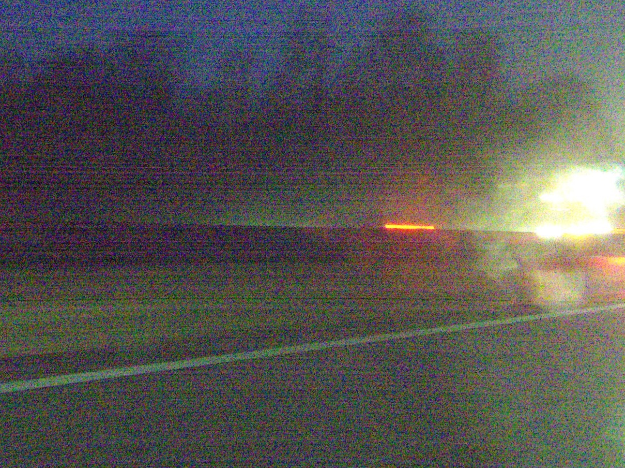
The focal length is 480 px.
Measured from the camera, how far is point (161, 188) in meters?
35.1

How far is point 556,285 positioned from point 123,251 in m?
9.94

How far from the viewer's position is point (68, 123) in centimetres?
3060

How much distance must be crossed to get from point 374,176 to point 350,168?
496cm

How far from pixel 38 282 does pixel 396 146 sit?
185 feet

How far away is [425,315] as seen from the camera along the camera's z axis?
330 inches

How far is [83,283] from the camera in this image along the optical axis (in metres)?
5.69

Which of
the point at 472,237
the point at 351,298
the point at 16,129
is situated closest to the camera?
the point at 351,298

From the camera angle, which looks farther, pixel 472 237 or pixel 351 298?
pixel 472 237

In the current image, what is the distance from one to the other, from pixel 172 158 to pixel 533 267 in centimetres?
2886

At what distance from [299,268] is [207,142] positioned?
1247 inches

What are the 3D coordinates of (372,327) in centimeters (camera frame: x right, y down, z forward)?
(96, 148, 801)

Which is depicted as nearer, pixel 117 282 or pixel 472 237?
pixel 117 282

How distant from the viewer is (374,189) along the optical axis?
168ft

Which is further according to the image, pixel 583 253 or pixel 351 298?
pixel 583 253

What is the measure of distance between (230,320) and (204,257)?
100cm

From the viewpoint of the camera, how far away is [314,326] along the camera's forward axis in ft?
24.4

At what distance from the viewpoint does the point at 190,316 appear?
21.0 feet

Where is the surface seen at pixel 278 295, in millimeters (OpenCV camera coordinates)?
(-535, 903, 7319)

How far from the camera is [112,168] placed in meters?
32.5

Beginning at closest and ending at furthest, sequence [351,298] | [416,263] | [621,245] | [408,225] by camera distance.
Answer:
[351,298] < [416,263] < [408,225] < [621,245]

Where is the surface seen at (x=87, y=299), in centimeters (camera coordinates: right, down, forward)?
(-281, 78, 571)

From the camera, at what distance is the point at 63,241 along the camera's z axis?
6747 millimetres
